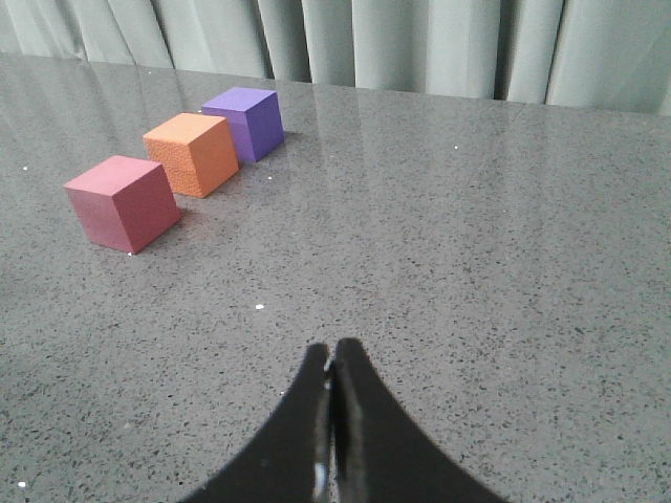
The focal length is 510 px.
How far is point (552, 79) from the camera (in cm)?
59.6
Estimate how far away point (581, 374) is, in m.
0.298
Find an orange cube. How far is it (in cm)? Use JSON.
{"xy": [192, 144], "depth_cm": 48.6}
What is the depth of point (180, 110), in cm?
72.6
